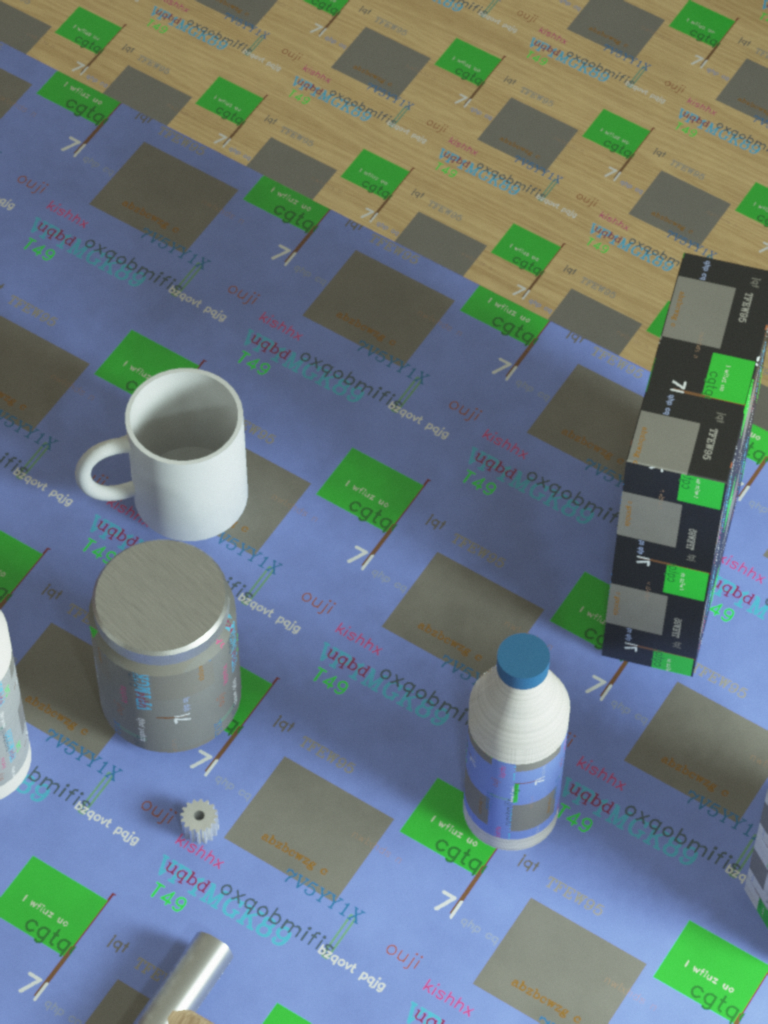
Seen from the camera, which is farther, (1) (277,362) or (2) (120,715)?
(1) (277,362)

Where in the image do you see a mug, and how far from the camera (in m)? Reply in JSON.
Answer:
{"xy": [179, 432], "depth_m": 2.021}

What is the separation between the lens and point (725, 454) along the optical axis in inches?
69.69

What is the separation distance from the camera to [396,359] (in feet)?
6.829

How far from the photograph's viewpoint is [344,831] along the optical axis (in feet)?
6.187

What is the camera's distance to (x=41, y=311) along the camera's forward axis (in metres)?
2.102

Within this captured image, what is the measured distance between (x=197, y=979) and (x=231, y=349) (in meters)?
0.477

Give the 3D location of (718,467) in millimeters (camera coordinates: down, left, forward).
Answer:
(-26, -193, 1765)

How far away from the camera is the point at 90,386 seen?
2.068 metres

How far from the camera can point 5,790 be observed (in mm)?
1892

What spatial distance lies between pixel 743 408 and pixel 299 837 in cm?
38.1

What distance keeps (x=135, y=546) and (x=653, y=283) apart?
4.359 feet

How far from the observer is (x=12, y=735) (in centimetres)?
185.3

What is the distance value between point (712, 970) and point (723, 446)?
1.047 ft

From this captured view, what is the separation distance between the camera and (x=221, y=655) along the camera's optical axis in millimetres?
1845

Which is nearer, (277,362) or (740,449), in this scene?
(740,449)

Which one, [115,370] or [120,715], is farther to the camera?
[115,370]

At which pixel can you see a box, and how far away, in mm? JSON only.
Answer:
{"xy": [687, 464], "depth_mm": 1766}

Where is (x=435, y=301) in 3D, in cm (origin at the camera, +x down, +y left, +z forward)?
(-14.5, -3.5, 210.8)
